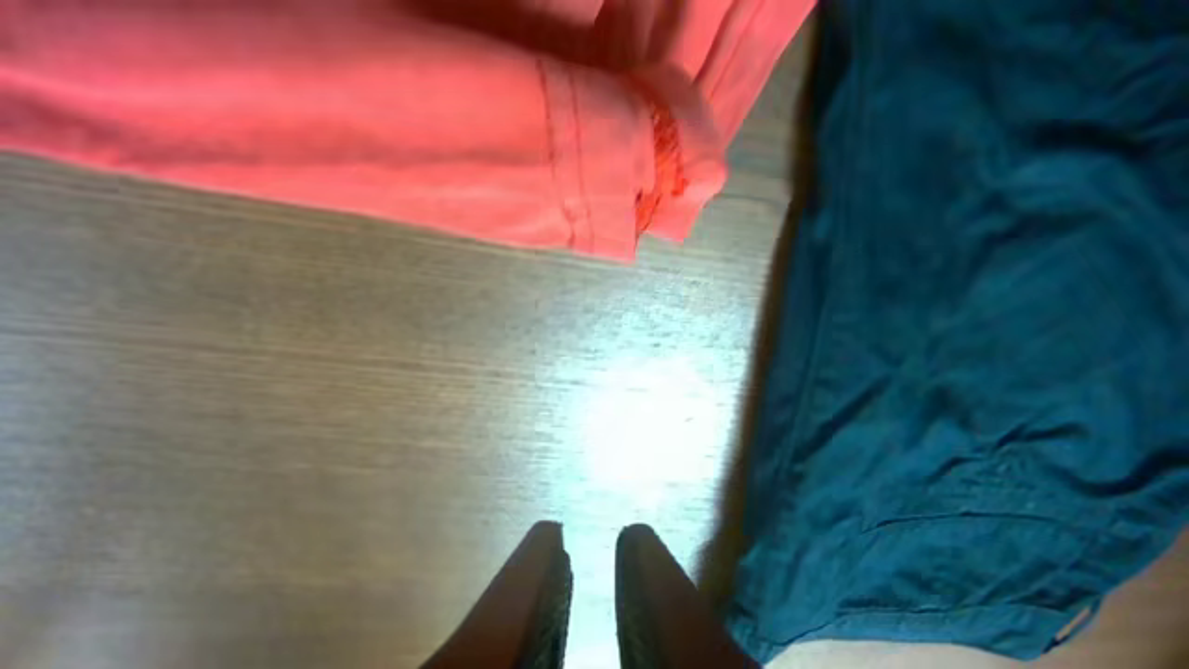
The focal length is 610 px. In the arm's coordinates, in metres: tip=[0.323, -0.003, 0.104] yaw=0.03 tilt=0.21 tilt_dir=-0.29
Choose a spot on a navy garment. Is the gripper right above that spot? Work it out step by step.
Navy garment: pixel (968, 498)
Spot straight below the gripper: (518, 275)
Error right in the picture ≈ 0.194 m
Error up in the picture ≈ -0.118 m
Picture right, in the arm's axes = (cos(yaw), sin(yaw)) = (cos(0.03), sin(0.03)) = (1.000, 0.030)
Picture up, in the arm's axes = (-sin(yaw), cos(yaw)) = (-0.030, 1.000)
Move = error right × picture right + error up × picture up = 0.194 × (1.000, 0.030) + (-0.118) × (-0.030, 1.000) = (0.198, -0.112) m
Goal = tip + move = (0.323, -0.003) + (0.198, -0.112) = (0.521, -0.115) m
Distance to move = √(0.198² + (-0.112)²) = 0.227 m
Lined up (within 0.02 m)? 0.227 ≥ 0.02, so no
